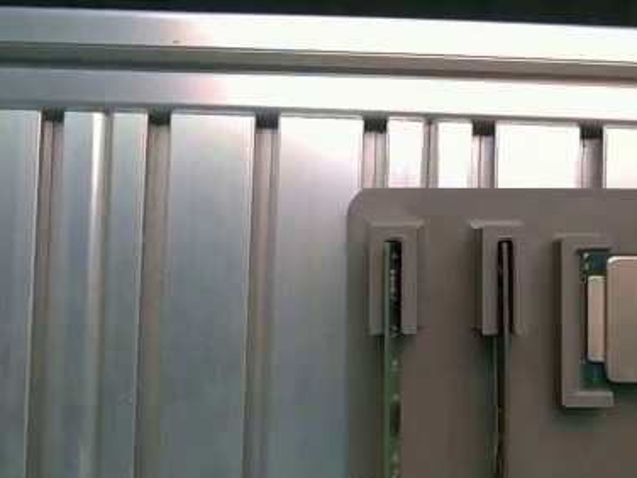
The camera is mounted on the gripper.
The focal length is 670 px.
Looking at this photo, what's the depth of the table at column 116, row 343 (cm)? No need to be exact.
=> 25 centimeters.
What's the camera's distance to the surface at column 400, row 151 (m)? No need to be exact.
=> Looks like 0.24 meters.
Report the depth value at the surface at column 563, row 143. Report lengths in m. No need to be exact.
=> The camera is 0.24 meters from the surface at column 563, row 143.
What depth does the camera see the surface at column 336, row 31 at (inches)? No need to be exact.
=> About 10 inches from the camera.
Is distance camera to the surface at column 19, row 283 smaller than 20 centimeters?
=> no
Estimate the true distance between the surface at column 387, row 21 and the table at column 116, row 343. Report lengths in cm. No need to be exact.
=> roughly 15 centimeters
